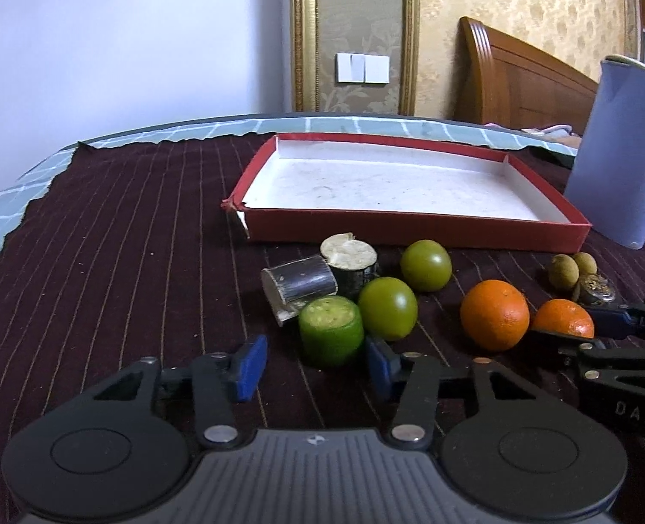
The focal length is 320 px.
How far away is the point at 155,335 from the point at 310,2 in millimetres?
882

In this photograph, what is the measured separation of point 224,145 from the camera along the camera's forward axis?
444 millimetres

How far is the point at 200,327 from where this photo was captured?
178mm

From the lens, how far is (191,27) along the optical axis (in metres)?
0.67

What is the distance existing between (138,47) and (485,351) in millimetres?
1030

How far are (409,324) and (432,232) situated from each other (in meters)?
0.09

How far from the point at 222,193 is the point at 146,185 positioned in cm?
11.6

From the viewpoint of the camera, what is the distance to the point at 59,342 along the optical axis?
0.15 m

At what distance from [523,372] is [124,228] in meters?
0.34

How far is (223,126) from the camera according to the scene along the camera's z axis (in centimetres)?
55.9

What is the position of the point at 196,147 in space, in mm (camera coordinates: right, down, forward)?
(-192, -175, 441)

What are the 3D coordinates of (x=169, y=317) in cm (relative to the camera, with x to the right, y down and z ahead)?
(-9.5, 3.5, 18.2)

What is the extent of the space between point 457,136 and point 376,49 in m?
0.48

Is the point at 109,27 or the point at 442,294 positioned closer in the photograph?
the point at 442,294

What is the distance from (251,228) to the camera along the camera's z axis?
227 mm

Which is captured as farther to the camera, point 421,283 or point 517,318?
point 421,283

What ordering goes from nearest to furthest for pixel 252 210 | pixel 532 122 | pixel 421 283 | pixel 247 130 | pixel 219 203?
pixel 421 283
pixel 252 210
pixel 219 203
pixel 247 130
pixel 532 122

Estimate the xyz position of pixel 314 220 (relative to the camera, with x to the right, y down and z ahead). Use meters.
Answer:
(-0.005, -0.029, 0.223)

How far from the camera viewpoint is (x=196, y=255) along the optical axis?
0.23m

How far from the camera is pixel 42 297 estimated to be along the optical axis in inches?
7.27

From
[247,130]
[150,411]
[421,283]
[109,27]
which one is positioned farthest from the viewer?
[109,27]

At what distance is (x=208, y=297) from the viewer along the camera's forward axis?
0.20 m

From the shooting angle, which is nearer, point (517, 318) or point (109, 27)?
point (517, 318)
